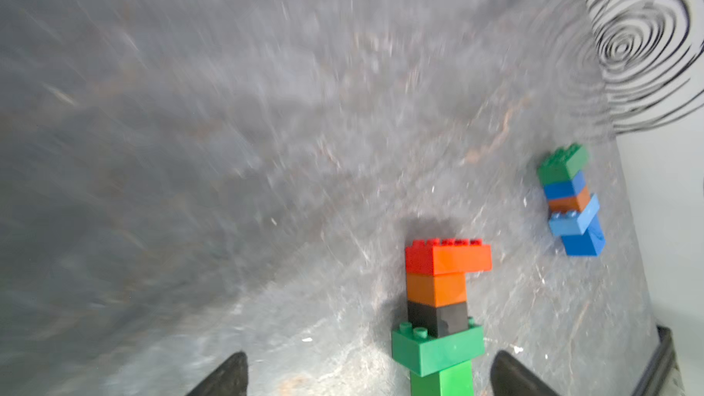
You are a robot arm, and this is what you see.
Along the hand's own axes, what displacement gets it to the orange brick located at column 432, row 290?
right by 4.5 centimeters / down by 3.5 centimeters / forward by 7.6 centimeters

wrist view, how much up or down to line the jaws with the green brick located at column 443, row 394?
down by 8.7 centimeters

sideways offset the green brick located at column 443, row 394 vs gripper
right by 5.0 centimeters

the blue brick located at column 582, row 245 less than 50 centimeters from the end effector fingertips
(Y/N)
Y

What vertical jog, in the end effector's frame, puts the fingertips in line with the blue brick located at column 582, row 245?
down by 8.6 centimeters

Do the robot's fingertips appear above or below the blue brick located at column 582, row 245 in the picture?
below

